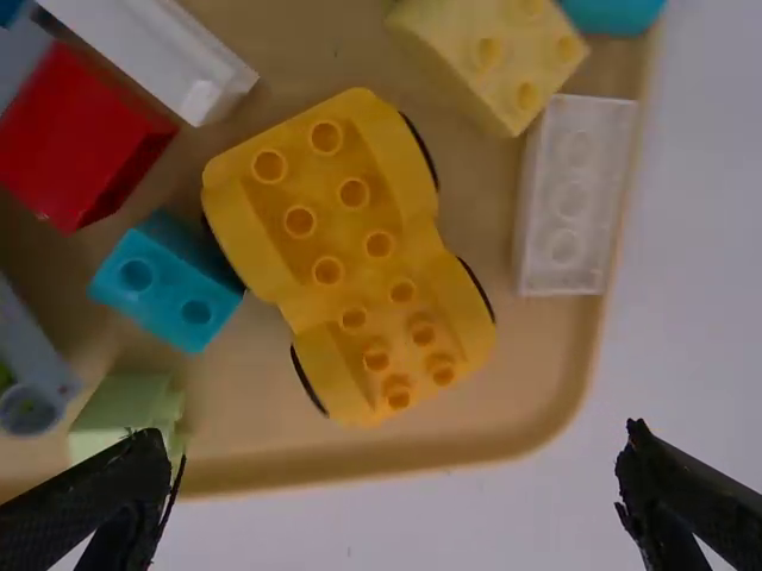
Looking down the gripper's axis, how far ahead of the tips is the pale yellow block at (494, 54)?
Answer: 7.0 centimeters or so.
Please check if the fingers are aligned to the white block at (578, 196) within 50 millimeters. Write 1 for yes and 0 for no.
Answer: 0
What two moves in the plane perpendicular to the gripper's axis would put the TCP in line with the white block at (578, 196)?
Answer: Go 6.1 centimeters to the right and 3.3 centimeters up.
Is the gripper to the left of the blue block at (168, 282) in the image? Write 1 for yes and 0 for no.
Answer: 0
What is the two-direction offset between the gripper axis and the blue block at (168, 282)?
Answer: The sideways and vertical offset from the gripper's axis to the blue block at (168, 282) is 5.6 centimeters to the left and 2.3 centimeters up.
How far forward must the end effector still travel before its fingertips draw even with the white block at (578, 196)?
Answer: The white block at (578, 196) is 8.2 centimeters ahead.
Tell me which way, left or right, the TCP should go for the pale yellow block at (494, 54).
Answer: Right, as far as I can tell.
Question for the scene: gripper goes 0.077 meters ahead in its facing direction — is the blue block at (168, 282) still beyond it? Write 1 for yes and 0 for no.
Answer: 0
